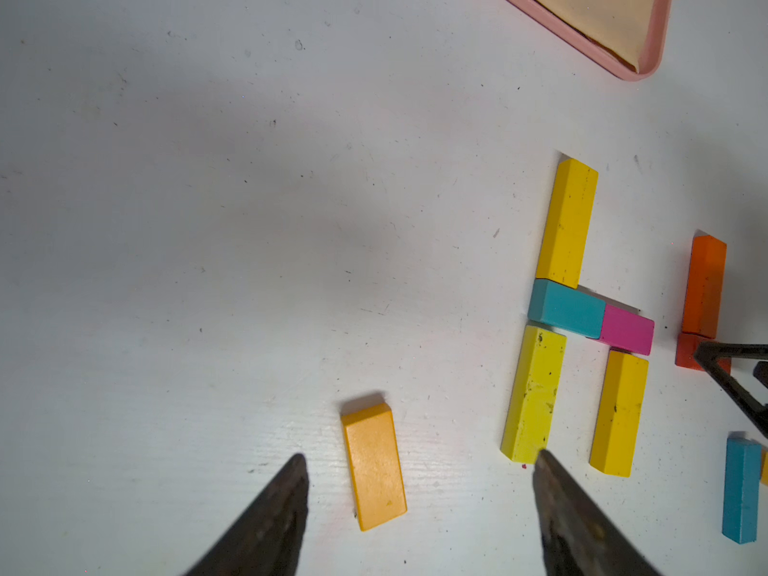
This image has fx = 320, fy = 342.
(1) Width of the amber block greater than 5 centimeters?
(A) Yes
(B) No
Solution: B
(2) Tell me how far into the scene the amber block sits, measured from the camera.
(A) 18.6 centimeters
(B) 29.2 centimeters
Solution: A
